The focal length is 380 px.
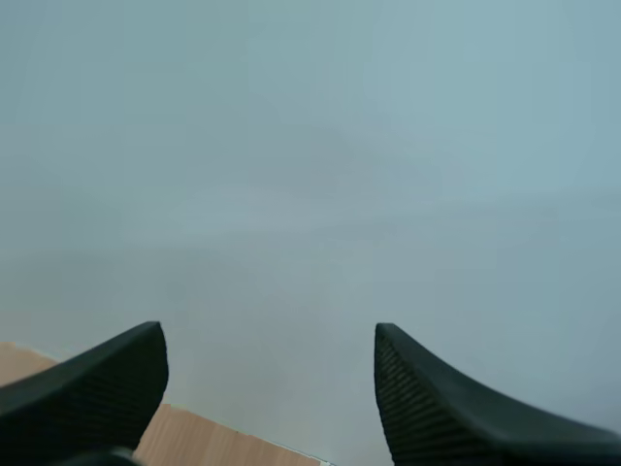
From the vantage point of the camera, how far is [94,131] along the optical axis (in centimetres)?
23.7

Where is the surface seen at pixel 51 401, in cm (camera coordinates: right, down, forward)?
(-4.8, 3.0, 6.8)

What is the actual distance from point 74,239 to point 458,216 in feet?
0.944

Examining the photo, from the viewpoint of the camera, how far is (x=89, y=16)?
0.199 meters

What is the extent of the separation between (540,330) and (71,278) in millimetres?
383

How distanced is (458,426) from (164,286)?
0.960 ft

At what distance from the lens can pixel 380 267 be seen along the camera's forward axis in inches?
10.15

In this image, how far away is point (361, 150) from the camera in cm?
21.3

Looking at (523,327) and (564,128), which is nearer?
(564,128)

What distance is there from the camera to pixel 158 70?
20.8cm

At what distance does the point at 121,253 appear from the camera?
0.299m

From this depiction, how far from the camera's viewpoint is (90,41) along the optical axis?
0.675 feet

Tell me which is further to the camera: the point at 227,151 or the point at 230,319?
the point at 230,319

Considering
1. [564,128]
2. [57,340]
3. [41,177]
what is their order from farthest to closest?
1. [57,340]
2. [41,177]
3. [564,128]

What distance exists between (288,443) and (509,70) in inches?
17.35

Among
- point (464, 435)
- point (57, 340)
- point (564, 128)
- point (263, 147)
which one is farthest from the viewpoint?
point (57, 340)

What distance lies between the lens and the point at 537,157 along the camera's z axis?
197 mm

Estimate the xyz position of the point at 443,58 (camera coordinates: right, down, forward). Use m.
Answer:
(0.063, -0.086, 0.179)

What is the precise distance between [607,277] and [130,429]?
0.268 meters

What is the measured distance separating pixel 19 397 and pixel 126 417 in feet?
0.104

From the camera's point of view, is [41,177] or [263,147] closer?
[263,147]

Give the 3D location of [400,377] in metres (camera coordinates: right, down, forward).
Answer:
(0.021, 0.033, 0.089)

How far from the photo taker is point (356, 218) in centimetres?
23.9
